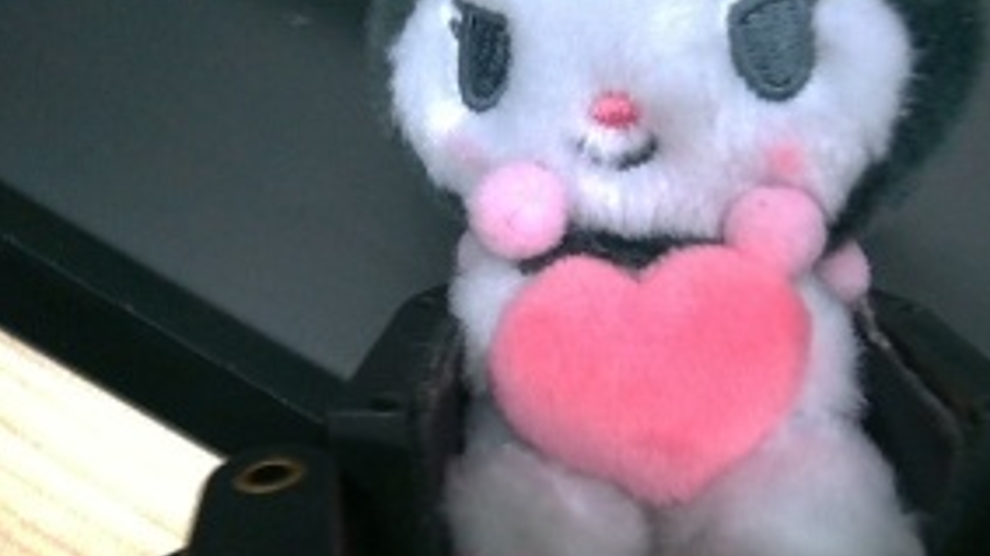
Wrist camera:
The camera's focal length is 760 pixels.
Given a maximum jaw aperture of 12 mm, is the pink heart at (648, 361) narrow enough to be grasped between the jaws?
No
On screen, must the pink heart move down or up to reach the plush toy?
Up
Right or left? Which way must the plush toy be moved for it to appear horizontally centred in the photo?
Left
